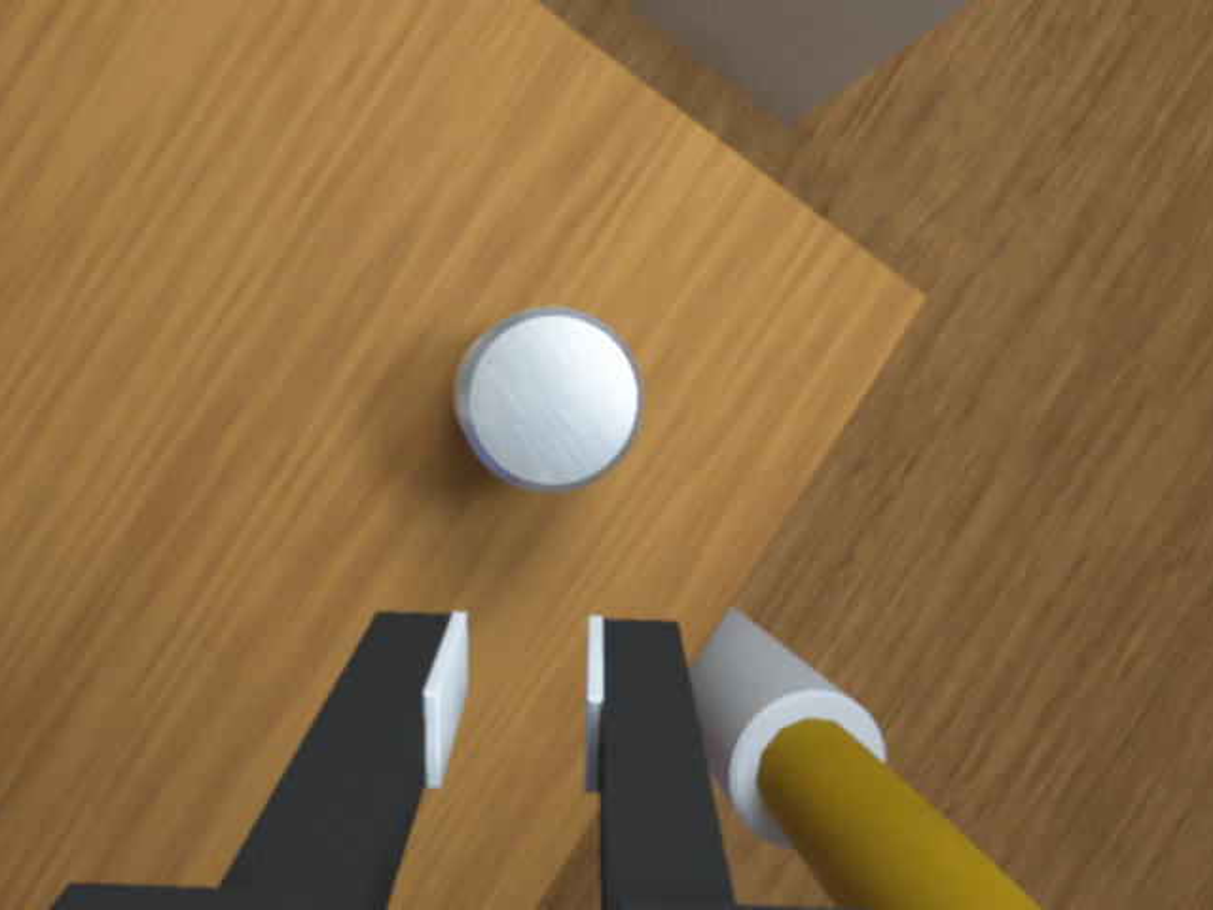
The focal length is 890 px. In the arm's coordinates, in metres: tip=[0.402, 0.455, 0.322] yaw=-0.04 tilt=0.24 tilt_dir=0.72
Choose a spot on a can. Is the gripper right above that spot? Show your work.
Can: at (550, 399)
Spot straight below the gripper: (465, 468)
Offset right in the picture ≈ 0.028 m
Offset up in the picture ≈ 0.040 m
Picture right, in the arm's axes = (cos(yaw), sin(yaw)) = (cos(-0.04), sin(-0.04)) = (0.999, -0.040)
Picture up, in the arm's axes = (-sin(yaw), cos(yaw)) = (0.040, 0.999)
Move = offset right × picture right + offset up × picture up = 0.028 × (0.999, -0.040) + 0.040 × (0.040, 0.999) = (0.030, 0.039) m
Goal = tip + move = (0.402, 0.455) + (0.030, 0.039) = (0.432, 0.494) m
Length of the move = √(0.030² + 0.039²) = 0.049 m
Lined up (within 0.02 m)? 0.049 ≥ 0.02, so no
